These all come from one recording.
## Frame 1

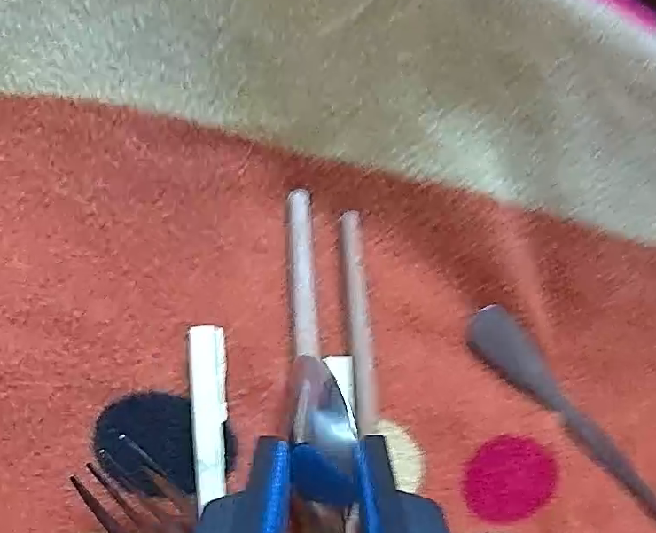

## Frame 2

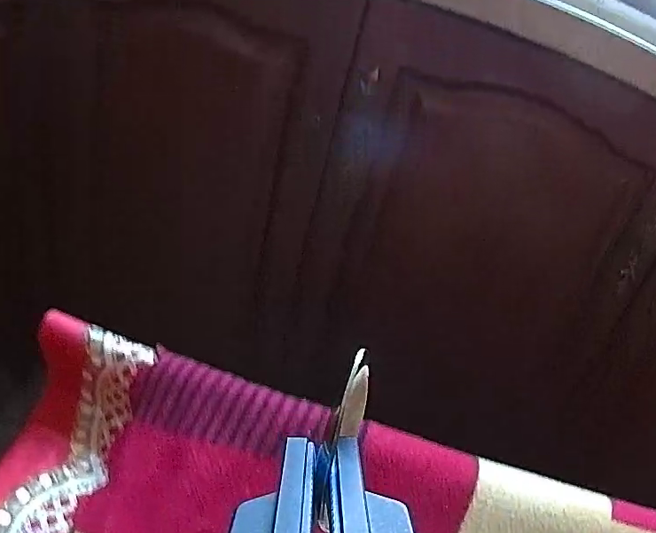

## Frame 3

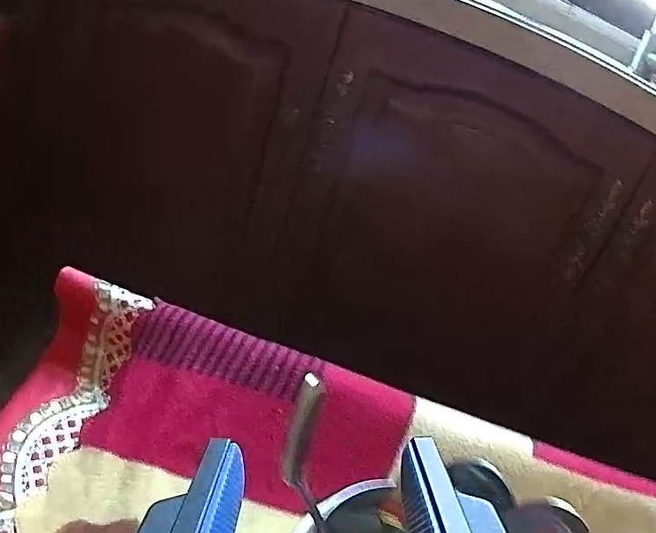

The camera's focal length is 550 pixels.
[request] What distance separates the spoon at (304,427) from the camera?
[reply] ~18.0 cm
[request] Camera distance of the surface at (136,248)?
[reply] ~84.8 cm
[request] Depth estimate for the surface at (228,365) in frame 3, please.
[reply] ~36.1 cm
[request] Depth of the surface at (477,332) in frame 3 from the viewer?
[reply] ~76.3 cm
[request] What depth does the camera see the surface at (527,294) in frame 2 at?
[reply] ~64.0 cm
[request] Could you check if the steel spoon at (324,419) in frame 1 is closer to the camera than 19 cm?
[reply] yes
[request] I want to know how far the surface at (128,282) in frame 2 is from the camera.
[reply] ~80.5 cm
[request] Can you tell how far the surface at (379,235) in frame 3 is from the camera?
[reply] ~73.3 cm
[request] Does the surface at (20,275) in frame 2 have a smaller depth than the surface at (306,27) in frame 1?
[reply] no
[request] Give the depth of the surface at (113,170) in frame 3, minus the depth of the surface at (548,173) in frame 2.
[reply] 22.3 cm
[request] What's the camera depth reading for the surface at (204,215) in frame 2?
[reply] ~70.9 cm
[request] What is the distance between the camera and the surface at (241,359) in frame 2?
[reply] ~81.9 cm
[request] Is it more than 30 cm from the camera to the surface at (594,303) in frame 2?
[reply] yes
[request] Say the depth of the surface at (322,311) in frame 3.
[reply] ~81.4 cm
